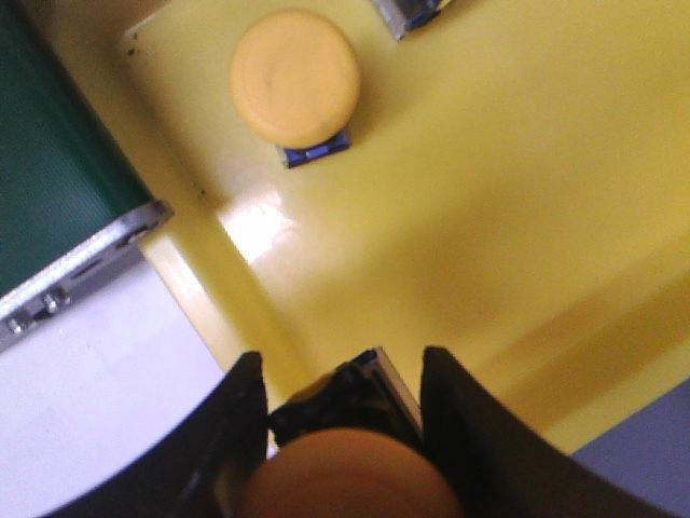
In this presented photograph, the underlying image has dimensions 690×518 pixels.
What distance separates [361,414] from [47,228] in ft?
0.378

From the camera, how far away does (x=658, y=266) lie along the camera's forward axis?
0.234m

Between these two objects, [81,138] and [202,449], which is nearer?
[202,449]

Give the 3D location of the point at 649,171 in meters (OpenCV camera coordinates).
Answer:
(0.133, -0.033, 0.232)

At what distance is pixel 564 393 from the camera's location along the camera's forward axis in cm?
21.4

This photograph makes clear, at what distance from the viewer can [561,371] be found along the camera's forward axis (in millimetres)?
226

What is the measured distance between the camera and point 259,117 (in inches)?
6.05

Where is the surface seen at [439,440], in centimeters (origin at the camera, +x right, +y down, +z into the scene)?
(1.8, 3.6, 9.9)

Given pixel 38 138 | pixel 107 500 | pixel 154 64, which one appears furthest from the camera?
pixel 154 64

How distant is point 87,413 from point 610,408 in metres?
0.217

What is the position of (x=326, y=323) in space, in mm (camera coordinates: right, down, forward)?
(-7, 34, 234)

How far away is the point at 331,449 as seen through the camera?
0.088m

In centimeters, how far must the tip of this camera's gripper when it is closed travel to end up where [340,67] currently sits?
9.1

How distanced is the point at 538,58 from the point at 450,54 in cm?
3.8

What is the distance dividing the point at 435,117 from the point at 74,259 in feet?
0.495

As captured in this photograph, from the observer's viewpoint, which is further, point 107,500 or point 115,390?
point 115,390

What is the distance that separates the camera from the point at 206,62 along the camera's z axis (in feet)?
0.736

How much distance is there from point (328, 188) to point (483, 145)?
0.070 metres

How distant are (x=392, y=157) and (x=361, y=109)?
0.024 meters

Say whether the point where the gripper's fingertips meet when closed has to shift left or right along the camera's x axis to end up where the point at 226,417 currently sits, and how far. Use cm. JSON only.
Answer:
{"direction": "left", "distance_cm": 2.1}

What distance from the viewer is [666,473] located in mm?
242

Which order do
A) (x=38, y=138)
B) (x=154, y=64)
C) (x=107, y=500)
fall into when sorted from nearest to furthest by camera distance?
(x=107, y=500) → (x=38, y=138) → (x=154, y=64)

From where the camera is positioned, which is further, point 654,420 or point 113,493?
point 654,420

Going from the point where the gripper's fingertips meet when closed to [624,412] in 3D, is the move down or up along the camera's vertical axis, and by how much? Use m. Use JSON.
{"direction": "down", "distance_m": 0.031}

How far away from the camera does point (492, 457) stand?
0.074 m

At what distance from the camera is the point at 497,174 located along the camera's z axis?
9.11 inches

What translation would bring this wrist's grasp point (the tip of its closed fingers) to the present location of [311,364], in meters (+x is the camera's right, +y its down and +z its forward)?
(-0.017, 0.020, 0.118)
